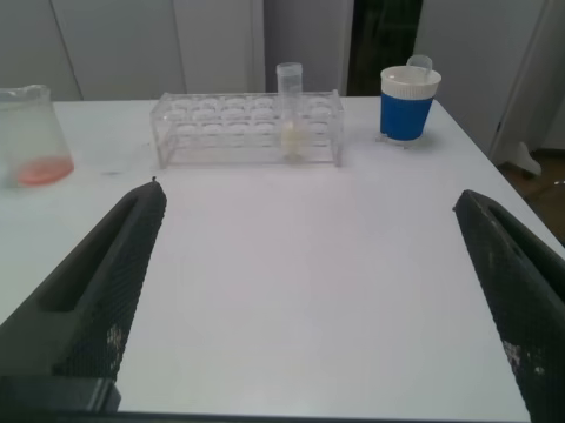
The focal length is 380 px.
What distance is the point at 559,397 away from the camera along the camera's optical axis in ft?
0.245

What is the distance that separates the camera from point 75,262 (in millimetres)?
86

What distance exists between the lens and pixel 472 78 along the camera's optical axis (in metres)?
1.507

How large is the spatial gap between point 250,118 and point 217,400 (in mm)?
349

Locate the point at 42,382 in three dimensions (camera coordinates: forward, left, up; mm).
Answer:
(61, 39, -28)

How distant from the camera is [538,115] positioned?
1676mm

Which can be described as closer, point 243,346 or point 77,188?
point 243,346

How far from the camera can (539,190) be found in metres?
1.588

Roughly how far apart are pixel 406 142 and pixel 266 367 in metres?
0.389

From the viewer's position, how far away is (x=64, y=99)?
1429mm

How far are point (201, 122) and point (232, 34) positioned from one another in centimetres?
71.7

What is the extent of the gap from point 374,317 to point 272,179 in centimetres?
22.4

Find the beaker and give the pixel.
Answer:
(20,135)

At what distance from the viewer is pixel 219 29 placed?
114.6 centimetres

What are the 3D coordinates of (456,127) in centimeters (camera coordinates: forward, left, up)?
(58.6, -26.5, 12.9)

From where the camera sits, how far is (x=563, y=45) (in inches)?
58.42

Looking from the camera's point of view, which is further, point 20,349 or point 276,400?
point 276,400

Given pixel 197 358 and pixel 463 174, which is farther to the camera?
pixel 463 174
